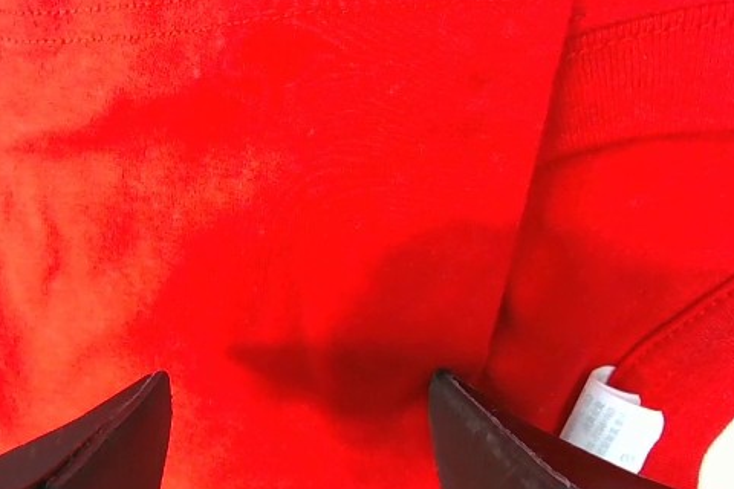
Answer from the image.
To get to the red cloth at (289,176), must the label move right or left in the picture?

left

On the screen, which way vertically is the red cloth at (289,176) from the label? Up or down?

up

